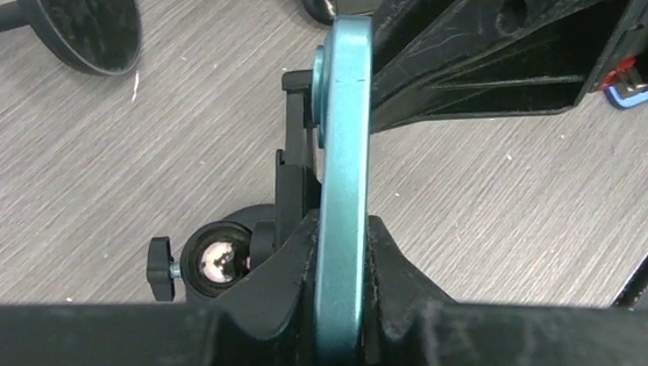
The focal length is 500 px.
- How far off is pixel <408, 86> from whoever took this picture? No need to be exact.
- 15 centimetres
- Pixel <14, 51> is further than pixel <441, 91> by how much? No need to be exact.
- 23 centimetres
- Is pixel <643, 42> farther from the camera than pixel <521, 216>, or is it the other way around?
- pixel <521, 216>
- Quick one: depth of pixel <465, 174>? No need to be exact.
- 38 centimetres
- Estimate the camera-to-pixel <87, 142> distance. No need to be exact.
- 38 centimetres
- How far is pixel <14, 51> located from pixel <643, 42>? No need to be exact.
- 42 centimetres
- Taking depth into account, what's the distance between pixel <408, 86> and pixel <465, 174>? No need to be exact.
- 25 centimetres
